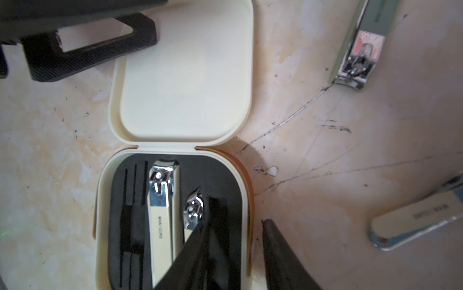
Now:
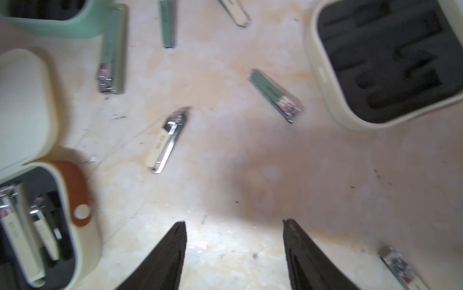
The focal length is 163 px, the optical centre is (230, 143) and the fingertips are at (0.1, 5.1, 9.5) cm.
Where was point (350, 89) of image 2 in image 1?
out of view
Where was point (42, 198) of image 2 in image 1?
[201, 201]
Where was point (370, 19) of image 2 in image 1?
out of view
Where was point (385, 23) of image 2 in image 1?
out of view
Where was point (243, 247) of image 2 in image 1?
out of view
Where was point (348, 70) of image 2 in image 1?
out of view
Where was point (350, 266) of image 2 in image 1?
out of view
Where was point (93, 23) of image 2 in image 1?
out of view
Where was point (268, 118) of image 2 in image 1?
out of view
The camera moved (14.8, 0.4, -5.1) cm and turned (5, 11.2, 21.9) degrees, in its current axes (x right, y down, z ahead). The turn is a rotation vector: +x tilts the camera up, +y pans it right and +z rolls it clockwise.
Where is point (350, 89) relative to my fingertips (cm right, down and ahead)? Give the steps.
Match in image 1: out of view, so can't triangulate
Depth by eye: about 12.5 cm
Right of the camera: about 9.2 cm
Down from the camera: about -3.9 cm
Offset = (right, down, depth) - fingertips = (9.2, -3.9, 12.5) - (0.1, 5.1, 9.5) = (9.1, -9.0, 3.0) cm
Between the fingers? no
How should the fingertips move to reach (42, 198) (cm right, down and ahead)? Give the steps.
Match in image 1: (201, 201)
Lens distortion: small
Corrected for the turn = (201, 201) rotated by (-5, -11.2, -21.9) degrees = (195, 234)
Parallax in x = 195 - 42 = 153 px
Pixels from centre = 195 - 230 = -35 px
Depth = (focal length * move right - pixels from centre * move ahead) / parallax = (163 * 14.8 - (-35) * (-5.1)) / 153 = (2412.4 - 178.5) / 153 = 2233.9 / 153 = 14.6 cm
Right of the camera: about -17.0 cm
Down from the camera: about 4.6 cm
Offset = (right, down, depth) - fingertips = (-17.0, 4.6, 14.6) - (0.1, 5.1, 9.5) = (-17.1, -0.5, 5.1) cm
Between the fingers? no
